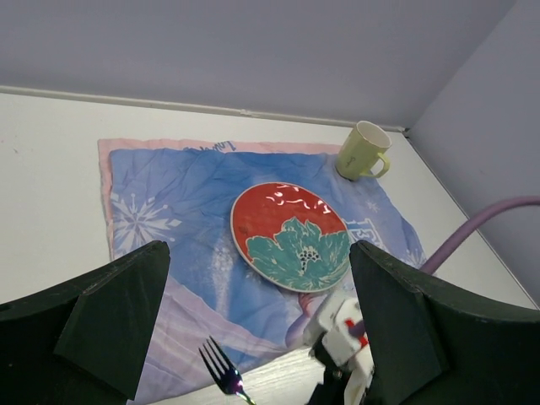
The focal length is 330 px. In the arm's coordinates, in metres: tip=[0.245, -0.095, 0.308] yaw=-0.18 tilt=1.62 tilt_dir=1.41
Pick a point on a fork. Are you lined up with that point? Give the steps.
Fork: pixel (228, 379)
Where the gripper would land, going straight down: (174, 394)
Error right in the picture ≈ 0.058 m
Error up in the picture ≈ 0.021 m
Picture right, in the arm's axes = (cos(yaw), sin(yaw)) = (cos(-0.18), sin(-0.18)) = (0.984, -0.179)
Picture up, in the arm's axes = (-sin(yaw), cos(yaw)) = (0.179, 0.984)
Move = error right × picture right + error up × picture up = 0.058 × (0.984, -0.179) + 0.021 × (0.179, 0.984) = (0.061, 0.010) m
New position = tip + move = (0.245, -0.095) + (0.061, 0.010) = (0.306, -0.085) m
Length of the move = √(0.061² + 0.010²) = 0.062 m
Lined up (within 0.02 m)? 0.062 ≥ 0.02, so no
